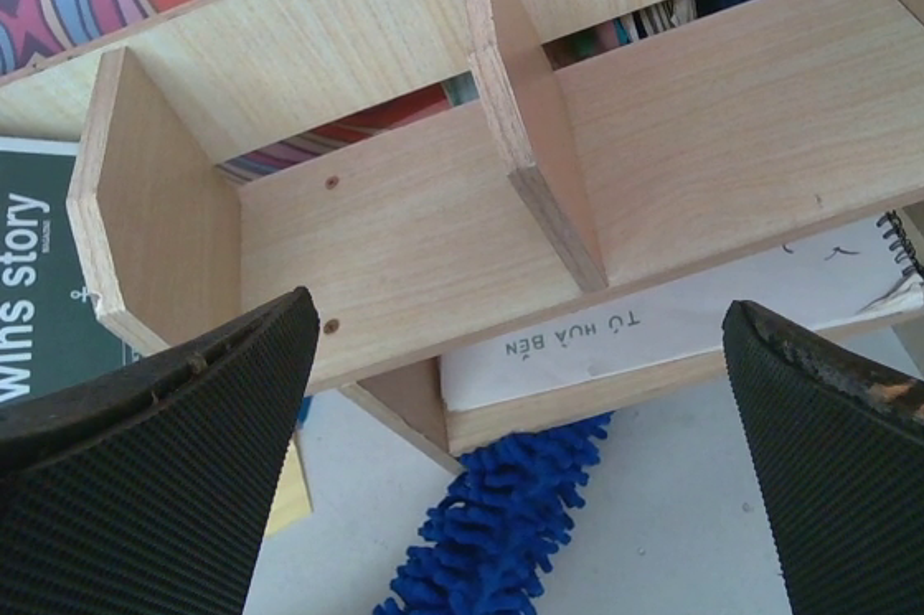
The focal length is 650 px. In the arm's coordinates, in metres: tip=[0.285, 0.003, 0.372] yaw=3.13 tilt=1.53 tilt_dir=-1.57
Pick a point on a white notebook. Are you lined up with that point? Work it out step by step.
White notebook: pixel (693, 310)
Going straight down, the gripper lands at: (685, 582)
Offset right in the image ≈ 0.036 m
Offset up in the image ≈ 0.120 m
Image right, in the arm's axes = (cos(yaw), sin(yaw)) = (cos(3.13), sin(3.13)) = (-1.000, 0.012)
Image up, in the arm's axes = (-sin(yaw), cos(yaw)) = (-0.012, -1.000)
Move = offset right * image right + offset up * image up = 0.036 * (-1.000, 0.012) + 0.120 * (-0.012, -1.000) = (-0.037, -0.120) m
Target = tip + move = (0.285, 0.003) + (-0.037, -0.120) = (0.248, -0.117) m
Length of the move = sqrt((-0.037)^2 + (-0.120)^2) = 0.126 m
Lined up (within 0.02 m)? 0.126 >= 0.02, so no
